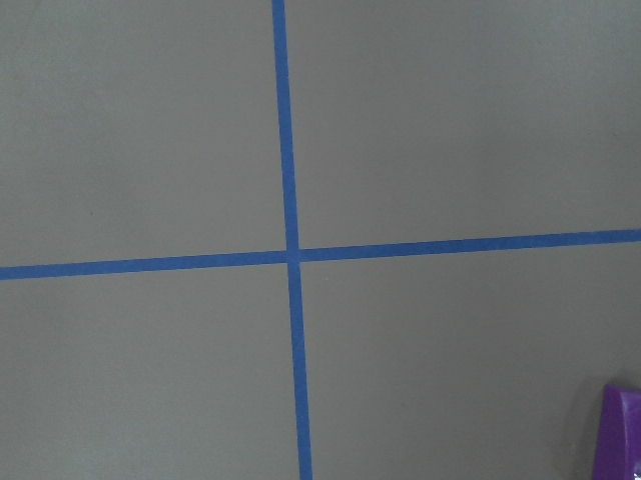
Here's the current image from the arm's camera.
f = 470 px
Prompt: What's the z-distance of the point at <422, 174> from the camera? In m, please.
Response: 0.367 metres.

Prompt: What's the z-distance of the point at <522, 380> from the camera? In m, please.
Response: 0.364 metres.

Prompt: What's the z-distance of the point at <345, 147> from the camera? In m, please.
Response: 0.368 metres.

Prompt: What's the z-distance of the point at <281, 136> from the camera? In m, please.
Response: 0.368 metres.

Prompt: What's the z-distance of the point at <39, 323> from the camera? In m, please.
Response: 0.369 metres.

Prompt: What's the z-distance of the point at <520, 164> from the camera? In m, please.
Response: 0.366 metres.

